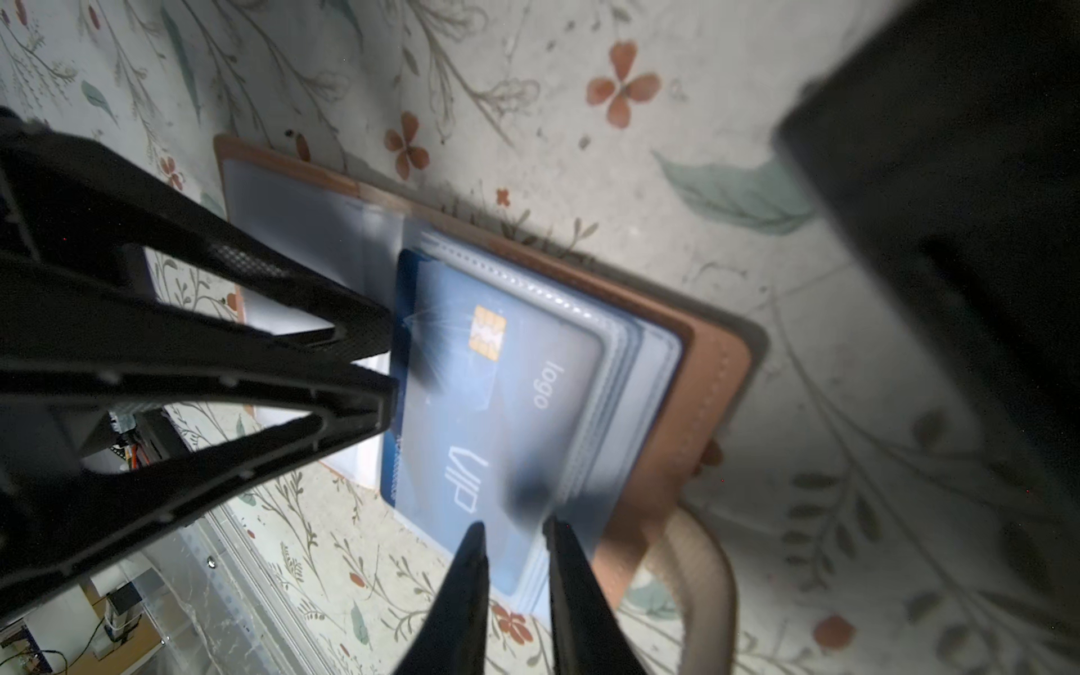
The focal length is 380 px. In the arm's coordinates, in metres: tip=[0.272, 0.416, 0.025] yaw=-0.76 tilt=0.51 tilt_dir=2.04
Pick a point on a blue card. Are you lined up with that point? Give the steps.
Blue card: pixel (467, 410)
Going straight down, the gripper lands at: (533, 535)
Error right in the picture ≈ -0.018 m
Error up in the picture ≈ 0.029 m
Picture right, in the arm's axes = (cos(yaw), sin(yaw)) = (cos(-0.76), sin(-0.76)) = (0.725, -0.689)
Picture up, in the arm's axes = (-sin(yaw), cos(yaw)) = (0.689, 0.725)
Move = error right × picture right + error up × picture up = -0.018 × (0.725, -0.689) + 0.029 × (0.689, 0.725) = (0.007, 0.033) m
Target = tip + move = (0.272, 0.416) + (0.007, 0.033) = (0.279, 0.449) m
Distance to move = √(0.007² + 0.033²) = 0.034 m
Lined up (within 0.02 m)? 0.034 ≥ 0.02, so no
